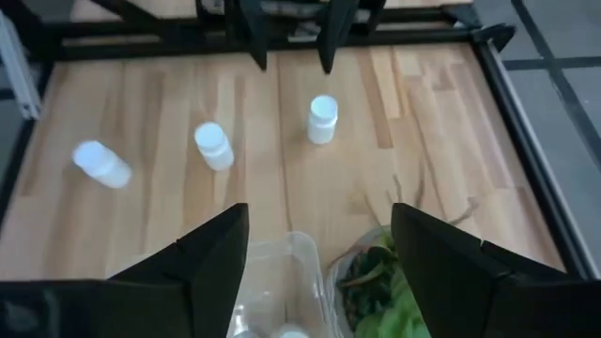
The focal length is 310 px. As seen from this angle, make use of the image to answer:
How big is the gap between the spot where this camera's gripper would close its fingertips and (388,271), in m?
0.147

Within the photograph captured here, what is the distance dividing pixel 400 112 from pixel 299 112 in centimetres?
16.1

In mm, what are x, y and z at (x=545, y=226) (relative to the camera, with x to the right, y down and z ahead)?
(337, 81, 413)

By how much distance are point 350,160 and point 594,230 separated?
60.11 inches

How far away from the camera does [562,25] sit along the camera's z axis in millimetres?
1859

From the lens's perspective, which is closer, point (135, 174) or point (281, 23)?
point (135, 174)

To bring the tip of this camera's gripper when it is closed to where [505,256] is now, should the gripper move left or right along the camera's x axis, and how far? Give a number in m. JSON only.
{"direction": "right", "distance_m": 0.035}

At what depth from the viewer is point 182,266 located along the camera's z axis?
6.3cm

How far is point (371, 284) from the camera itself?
229 mm

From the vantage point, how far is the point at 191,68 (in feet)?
1.703

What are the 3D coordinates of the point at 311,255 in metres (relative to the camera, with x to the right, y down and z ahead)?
(0.016, 0.112, 0.387)

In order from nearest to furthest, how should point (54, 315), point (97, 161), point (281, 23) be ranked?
point (54, 315) → point (97, 161) → point (281, 23)

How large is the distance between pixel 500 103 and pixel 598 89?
180.3 centimetres

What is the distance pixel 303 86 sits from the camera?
505 millimetres

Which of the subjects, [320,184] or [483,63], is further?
[483,63]

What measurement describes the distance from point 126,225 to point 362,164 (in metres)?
0.335

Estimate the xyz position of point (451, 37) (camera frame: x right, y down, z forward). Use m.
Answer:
(0.269, -0.231, 0.535)

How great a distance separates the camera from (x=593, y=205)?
1.400 meters

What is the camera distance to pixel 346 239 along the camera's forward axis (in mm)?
395

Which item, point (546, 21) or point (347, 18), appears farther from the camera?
point (546, 21)

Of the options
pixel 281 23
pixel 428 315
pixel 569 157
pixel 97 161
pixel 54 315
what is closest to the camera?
pixel 54 315

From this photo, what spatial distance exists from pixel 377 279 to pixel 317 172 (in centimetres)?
22.5

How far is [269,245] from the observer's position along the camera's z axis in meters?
0.391

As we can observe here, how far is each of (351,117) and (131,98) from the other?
1.166 ft

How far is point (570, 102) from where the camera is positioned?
163.0cm

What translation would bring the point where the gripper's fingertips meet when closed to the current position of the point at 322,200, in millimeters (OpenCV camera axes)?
(22, 26, 309)

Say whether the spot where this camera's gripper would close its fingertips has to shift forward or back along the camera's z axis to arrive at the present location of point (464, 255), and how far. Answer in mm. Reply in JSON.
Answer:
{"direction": "back", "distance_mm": 42}
